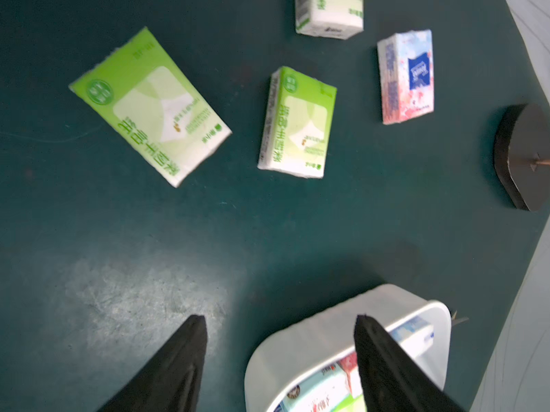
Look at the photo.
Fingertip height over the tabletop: 115 mm
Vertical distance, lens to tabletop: 191 mm
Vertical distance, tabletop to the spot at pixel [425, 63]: 24 mm
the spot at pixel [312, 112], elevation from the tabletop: 26 mm
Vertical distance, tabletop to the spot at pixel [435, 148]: 0 mm
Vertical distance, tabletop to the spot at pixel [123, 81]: 29 mm
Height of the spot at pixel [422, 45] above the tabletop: 24 mm
